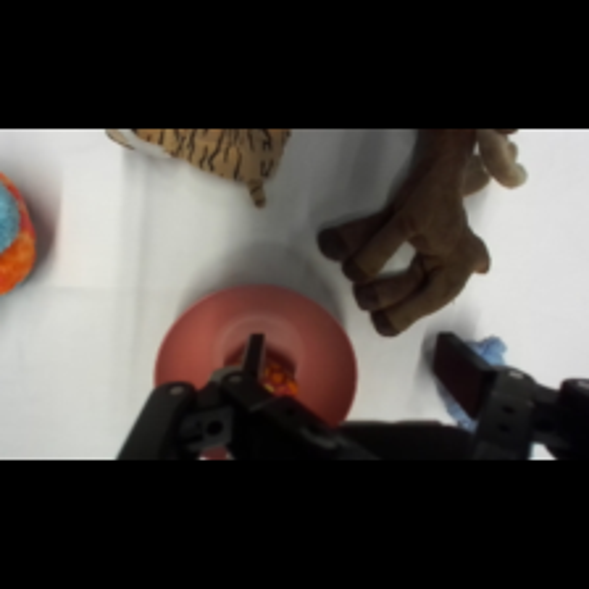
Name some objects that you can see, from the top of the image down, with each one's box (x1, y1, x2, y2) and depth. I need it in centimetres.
1. tiger plush toy: [108, 129, 289, 208], 24.0 cm
2. brown moose plush toy: [318, 129, 526, 337], 25.9 cm
3. red and yellow toy: [0, 174, 37, 294], 24.3 cm
4. blue cloth: [0, 184, 21, 252], 23.1 cm
5. red bowl: [155, 287, 358, 426], 31.7 cm

